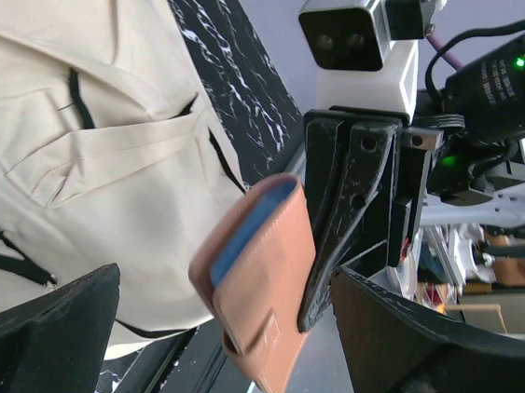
For alignment with the black strap at (74, 76), is a rightward move of the end effector required?
No.
Could you estimate how far the cream fabric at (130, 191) is from the fingertips of the gripper, in cm? Just the number.
18.4
How deep is the black strap at (74, 76) relative to the fingertips, in the gripper's pointing direction, in cm? Just the number.
17.7
